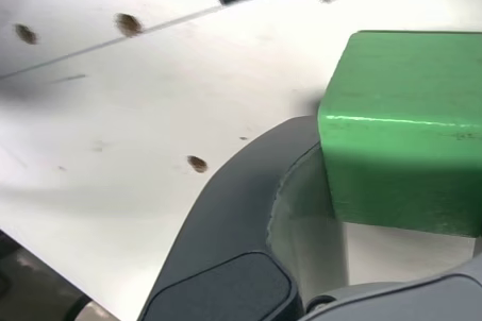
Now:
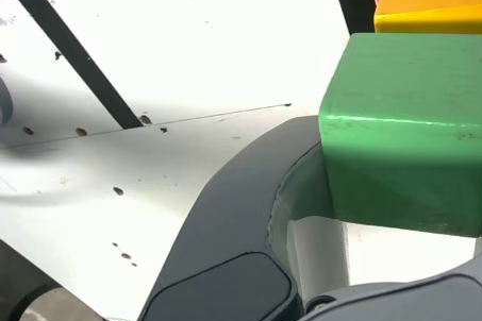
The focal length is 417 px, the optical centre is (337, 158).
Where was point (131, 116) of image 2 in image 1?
out of view
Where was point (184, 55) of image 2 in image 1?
out of view
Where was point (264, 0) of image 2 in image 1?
out of view
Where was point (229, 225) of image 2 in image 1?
on the gripper
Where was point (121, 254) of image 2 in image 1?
hidden
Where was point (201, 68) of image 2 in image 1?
out of view
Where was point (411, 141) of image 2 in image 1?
moved
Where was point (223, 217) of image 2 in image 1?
on the gripper
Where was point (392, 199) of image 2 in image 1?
on the gripper
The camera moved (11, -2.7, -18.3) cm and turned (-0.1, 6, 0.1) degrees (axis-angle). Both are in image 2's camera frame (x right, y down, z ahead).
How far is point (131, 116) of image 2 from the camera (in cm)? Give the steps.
Same point in image 1: out of view, so can't triangulate
Estimated depth ~ 29.8 cm
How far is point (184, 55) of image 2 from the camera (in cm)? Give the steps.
Same point in image 1: out of view, so can't triangulate
Estimated depth ~ 25.3 cm
